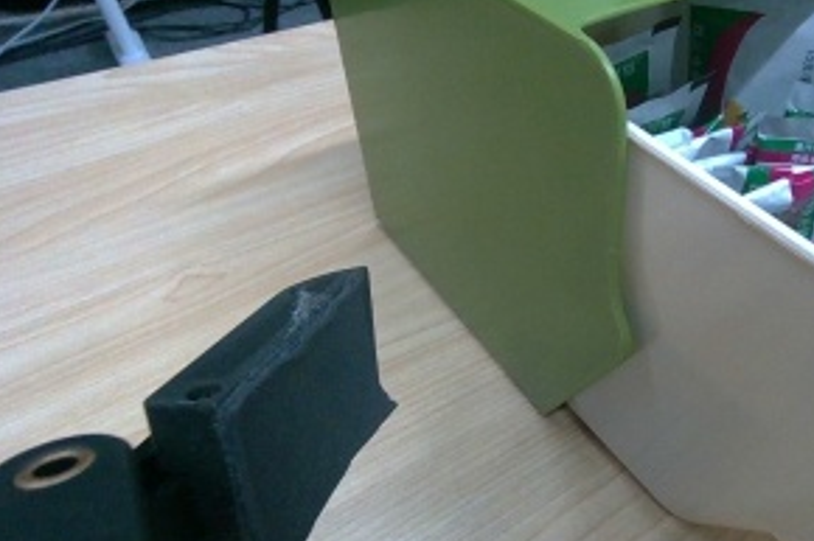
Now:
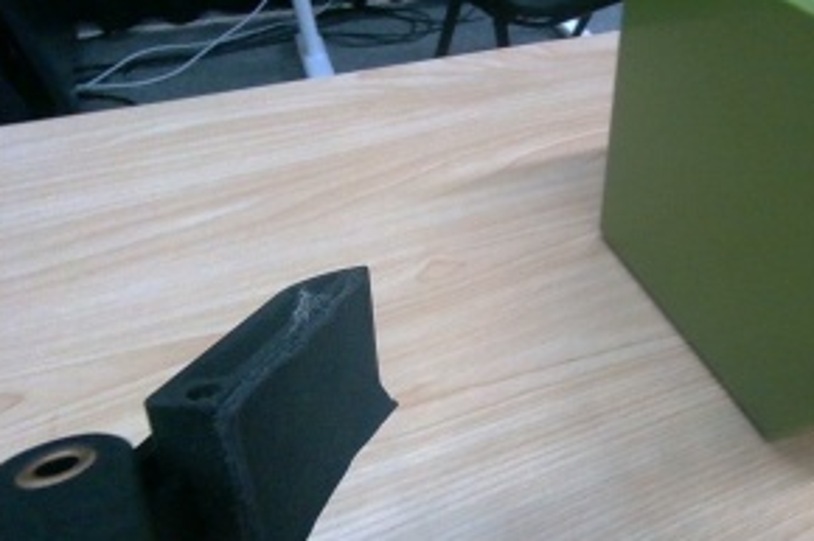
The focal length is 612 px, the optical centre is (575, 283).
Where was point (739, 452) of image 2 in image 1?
[518, 432]
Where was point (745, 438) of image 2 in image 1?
[524, 416]
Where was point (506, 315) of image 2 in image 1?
hidden
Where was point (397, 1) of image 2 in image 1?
out of view
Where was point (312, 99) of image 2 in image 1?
[45, 106]
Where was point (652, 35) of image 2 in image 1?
[354, 2]
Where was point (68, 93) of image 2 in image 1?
out of view
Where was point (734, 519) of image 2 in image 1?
[508, 503]
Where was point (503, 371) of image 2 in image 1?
hidden
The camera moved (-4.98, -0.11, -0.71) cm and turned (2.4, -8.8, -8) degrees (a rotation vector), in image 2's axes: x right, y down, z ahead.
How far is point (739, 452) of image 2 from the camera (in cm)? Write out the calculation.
In image 1: (518, 432)
Lens distortion: small
With the camera's turn undone = (518, 432) rotated by (-2.4, 8.8, 8) degrees = (590, 456)
Parallax in x = 590 − 739 = -149 px
Pixels from centre = 590 − 575 = 15 px
Depth = (focal length × move right − pixels from centre × move ahead) / parallax = (612 × (-4.98) − 15 × (-0.71)) / (-149) = (-3047.76 − (-10.65)) / (-149) = -3037.11 / (-149) = 20.4 cm
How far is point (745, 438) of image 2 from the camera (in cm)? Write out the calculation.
In image 1: (524, 416)
Lens distortion: small
With the camera's turn undone = (524, 416) rotated by (-2.4, 8.8, 8) degrees = (598, 441)
Parallax in x = 598 − 745 = -147 px
Pixels from centre = 598 − 575 = 23 px
Depth = (focal length × move right − pixels from centre × move ahead) / parallax = (612 × (-4.98) − 23 × (-0.71)) / (-147) = (-3047.76 − (-16.33)) / (-147) = -3031.43 / (-147) = 20.6 cm
